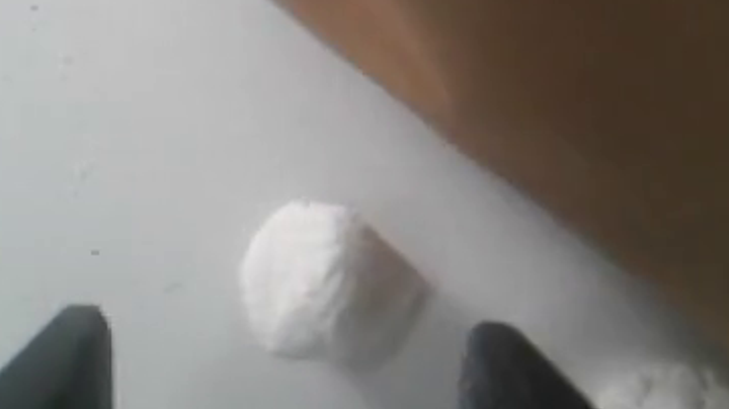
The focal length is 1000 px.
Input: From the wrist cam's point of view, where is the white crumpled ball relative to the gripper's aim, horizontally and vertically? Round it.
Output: 1 cm to the right, then 1 cm up.
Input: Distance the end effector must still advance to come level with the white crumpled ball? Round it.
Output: 1 cm.
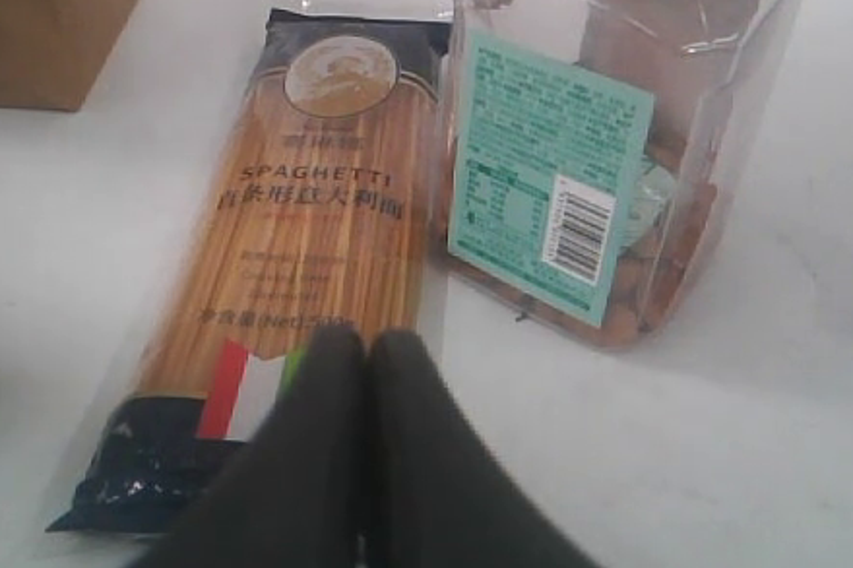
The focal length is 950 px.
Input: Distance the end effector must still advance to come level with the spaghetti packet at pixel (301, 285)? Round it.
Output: 19 cm.
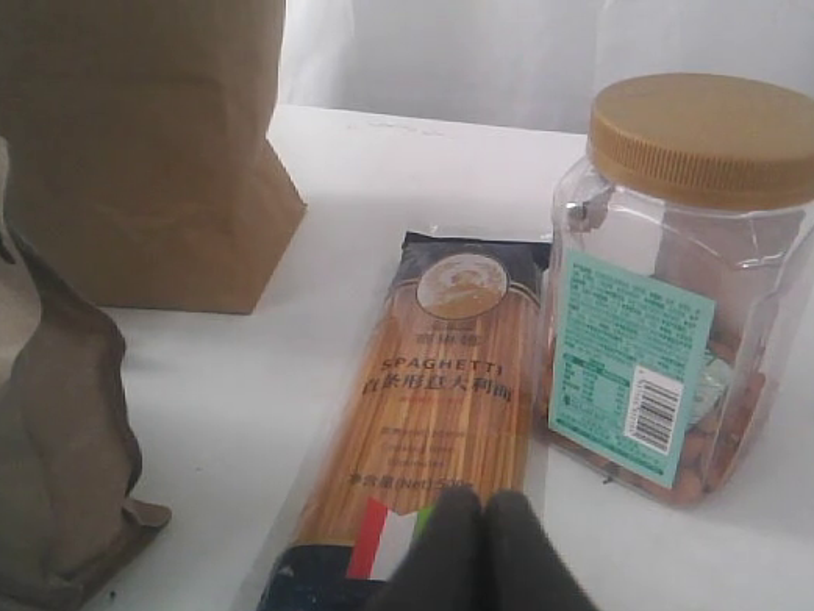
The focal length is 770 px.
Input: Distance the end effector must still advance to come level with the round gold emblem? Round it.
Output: 32 cm.
